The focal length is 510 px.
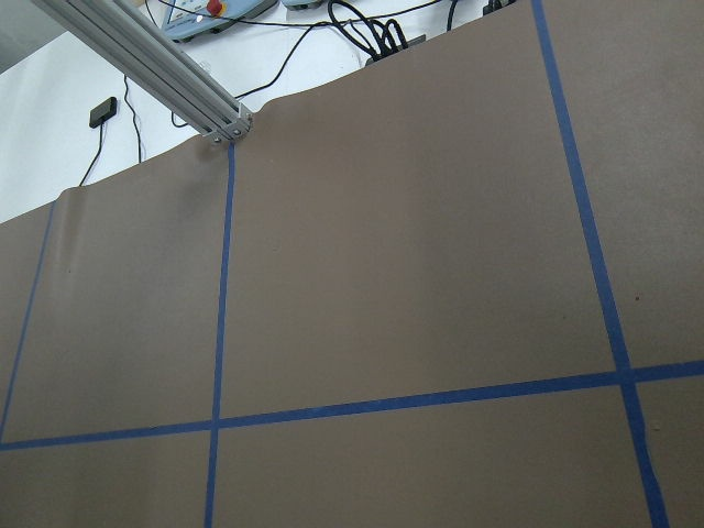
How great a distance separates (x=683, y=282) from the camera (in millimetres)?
379

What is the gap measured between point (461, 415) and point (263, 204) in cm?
34.5

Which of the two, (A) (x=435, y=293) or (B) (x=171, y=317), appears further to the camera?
(B) (x=171, y=317)

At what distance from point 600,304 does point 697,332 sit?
0.220 ft

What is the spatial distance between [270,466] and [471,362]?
0.221m

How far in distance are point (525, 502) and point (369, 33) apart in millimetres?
686

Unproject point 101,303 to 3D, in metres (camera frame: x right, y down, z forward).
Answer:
(-0.349, 0.057, 0.707)

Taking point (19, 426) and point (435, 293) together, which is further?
point (19, 426)

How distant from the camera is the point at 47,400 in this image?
691 mm

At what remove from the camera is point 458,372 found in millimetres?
437

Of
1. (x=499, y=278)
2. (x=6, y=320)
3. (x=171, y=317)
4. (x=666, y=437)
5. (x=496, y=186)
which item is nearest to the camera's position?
(x=666, y=437)

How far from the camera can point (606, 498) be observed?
0.355 m

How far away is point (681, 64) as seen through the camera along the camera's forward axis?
43.6cm

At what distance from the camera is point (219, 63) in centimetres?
96.2

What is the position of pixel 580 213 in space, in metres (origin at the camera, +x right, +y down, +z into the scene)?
(0.195, -0.041, 0.434)

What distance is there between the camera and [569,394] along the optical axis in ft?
1.278

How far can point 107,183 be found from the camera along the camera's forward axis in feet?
2.649

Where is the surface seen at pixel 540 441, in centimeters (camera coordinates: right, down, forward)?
(14.4, 13.7, 38.8)

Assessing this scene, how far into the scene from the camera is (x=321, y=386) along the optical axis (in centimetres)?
49.6

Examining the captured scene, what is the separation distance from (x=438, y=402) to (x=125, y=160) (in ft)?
2.780

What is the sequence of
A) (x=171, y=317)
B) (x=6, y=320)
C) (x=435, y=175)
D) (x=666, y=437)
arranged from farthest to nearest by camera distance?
1. (x=6, y=320)
2. (x=171, y=317)
3. (x=435, y=175)
4. (x=666, y=437)

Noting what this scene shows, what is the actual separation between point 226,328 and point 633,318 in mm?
410

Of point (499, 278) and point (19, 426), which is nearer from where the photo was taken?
point (499, 278)
